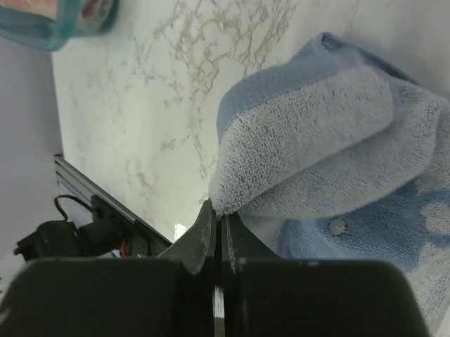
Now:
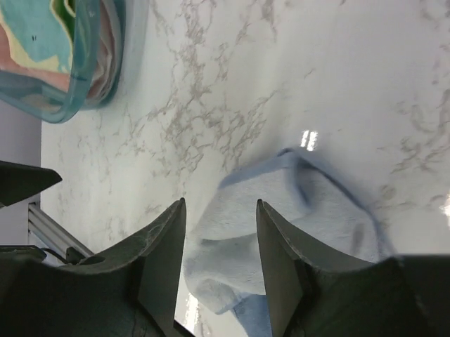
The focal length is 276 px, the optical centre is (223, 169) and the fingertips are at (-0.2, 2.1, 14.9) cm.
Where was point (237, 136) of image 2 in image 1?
[259, 36]
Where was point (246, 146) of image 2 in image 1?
[271, 47]
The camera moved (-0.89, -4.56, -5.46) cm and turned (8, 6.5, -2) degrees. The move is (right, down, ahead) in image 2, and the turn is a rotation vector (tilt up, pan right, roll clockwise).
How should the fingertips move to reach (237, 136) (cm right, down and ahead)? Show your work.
Same point in image 1: (259, 36)
Lens distortion: small
Corrected for the turn = (259, 36) rotated by (-8, -6.5, 2) degrees = (230, 82)
Shift in y = 82 - 136 = -54 px
Pixels from centre = 82 - 169 = -87 px
Depth = (focal length * move down - pixels from centre * move ahead) / shift = (276 * (-4.56) - (-87) * (-5.46)) / (-54) = (-1258.56 - 475.02) / (-54) = -1733.58 / (-54) = 32.1 cm
Right of the camera = (x - centre x) * depth / focal length = (237 - 223) * 32.1 / 276 = 1.6 cm
Down from the camera = (y - centre y) * depth / focal length = (136 - 169) * 32.1 / 276 = -3.8 cm
Offset = (right, down, depth) - fingertips = (1.6, -3.8, 32.1) - (-0.2, 2.1, 14.9) = (1.8, -5.9, 17.2) cm
If I closed now, would that point be between the fingertips? no
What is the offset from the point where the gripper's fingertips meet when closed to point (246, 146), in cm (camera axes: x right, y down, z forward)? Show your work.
Same point in image 1: (271, 47)
Lens distortion: small
Corrected for the turn = (271, 47) rotated by (-8, -6.5, 2) degrees = (241, 93)
Shift in y = 93 - 146 = -53 px
Pixels from centre = 93 - 169 = -76 px
Depth = (focal length * move down - pixels from centre * move ahead) / shift = (276 * (-4.56) - (-76) * (-5.46)) / (-53) = (-1258.56 - 414.96) / (-53) = -1673.52 / (-53) = 31.6 cm
Right of the camera = (x - centre x) * depth / focal length = (246 - 223) * 31.6 / 276 = 2.6 cm
Down from the camera = (y - centre y) * depth / focal length = (146 - 169) * 31.6 / 276 = -2.6 cm
Offset = (right, down, depth) - fingertips = (2.6, -2.6, 31.6) - (-0.2, 2.1, 14.9) = (2.8, -4.7, 16.7) cm
If I closed now, would that point be between the fingertips? no
